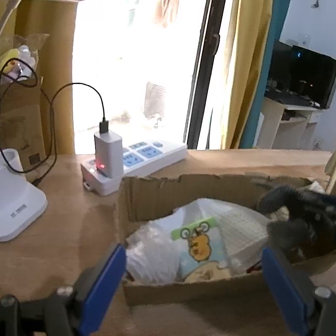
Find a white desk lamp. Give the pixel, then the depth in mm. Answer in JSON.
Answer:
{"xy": [7, 206], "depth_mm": 243}

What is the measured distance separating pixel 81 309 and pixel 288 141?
5.463 ft

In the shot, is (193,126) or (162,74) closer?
(193,126)

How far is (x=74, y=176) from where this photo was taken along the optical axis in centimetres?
34.6

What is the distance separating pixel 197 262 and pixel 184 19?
1.564 metres

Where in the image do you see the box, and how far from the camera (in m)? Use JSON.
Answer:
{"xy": [186, 289], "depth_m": 0.149}

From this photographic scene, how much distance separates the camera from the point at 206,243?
0.609ft

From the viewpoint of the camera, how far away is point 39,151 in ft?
1.148

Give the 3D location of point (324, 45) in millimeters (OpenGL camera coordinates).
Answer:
(1335, 1151, -1354)

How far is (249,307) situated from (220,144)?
2.867ft

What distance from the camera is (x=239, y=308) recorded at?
180 millimetres

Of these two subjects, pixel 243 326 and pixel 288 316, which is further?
pixel 243 326

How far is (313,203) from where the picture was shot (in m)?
0.167

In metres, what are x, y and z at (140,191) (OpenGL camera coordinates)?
(-0.031, -0.026, -0.244)

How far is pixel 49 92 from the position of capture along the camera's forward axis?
39.2 centimetres

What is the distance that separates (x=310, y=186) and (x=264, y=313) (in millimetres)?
172

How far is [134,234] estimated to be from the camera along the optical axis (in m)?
0.187

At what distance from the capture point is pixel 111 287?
0.297 feet

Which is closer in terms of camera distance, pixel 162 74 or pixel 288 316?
pixel 288 316
